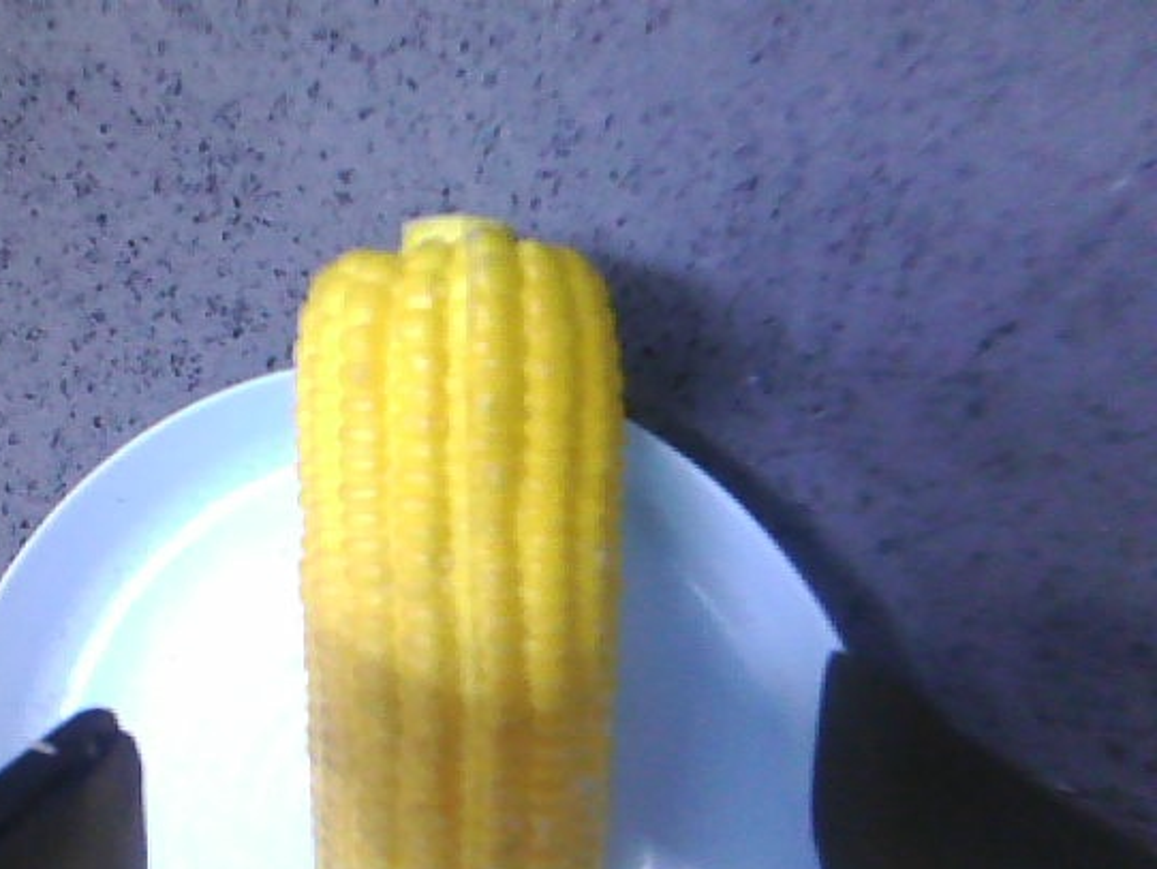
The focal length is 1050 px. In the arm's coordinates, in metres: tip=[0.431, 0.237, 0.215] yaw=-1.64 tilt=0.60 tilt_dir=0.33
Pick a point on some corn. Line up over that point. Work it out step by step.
Corn: at (460, 418)
Going straight down, the gripper lands at: (567, 753)
Offset right in the image ~ -0.009 m
Offset up in the image ~ 0.047 m
Image right, in the arm's axes = (cos(yaw), sin(yaw)) = (cos(-1.64), sin(-1.64)) = (-0.069, -0.998)
Image up, in the arm's axes = (-sin(yaw), cos(yaw)) = (0.998, -0.069)
Move = offset right * image right + offset up * image up = -0.009 * (-0.069, -0.998) + 0.047 * (0.998, -0.069) = (0.048, 0.006) m
New position = tip + move = (0.431, 0.237) + (0.048, 0.006) = (0.479, 0.243) m
Distance to move = sqrt(0.048**2 + 0.006**2) = 0.048 m
Lined up to begin with (within 0.02 m)? 0.048 >= 0.02, so no
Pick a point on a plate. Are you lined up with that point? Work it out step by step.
Plate: at (146, 604)
Going straight down, the gripper lands at: (567, 753)
Offset right in the image ~ -0.096 m
Offset up in the image ~ 0.028 m
Image right, in the arm's axes = (cos(yaw), sin(yaw)) = (cos(-1.64), sin(-1.64)) = (-0.069, -0.998)
Image up, in the arm's axes = (-sin(yaw), cos(yaw)) = (0.998, -0.069)
Move = offset right * image right + offset up * image up = -0.096 * (-0.069, -0.998) + 0.028 * (0.998, -0.069) = (0.035, 0.094) m
New position = tip + move = (0.431, 0.237) + (0.035, 0.094) = (0.466, 0.331) m
Distance to move = sqrt(0.035**2 + 0.094**2) = 0.100 m
Lined up (within 0.02 m)? 0.100 >= 0.02, so no
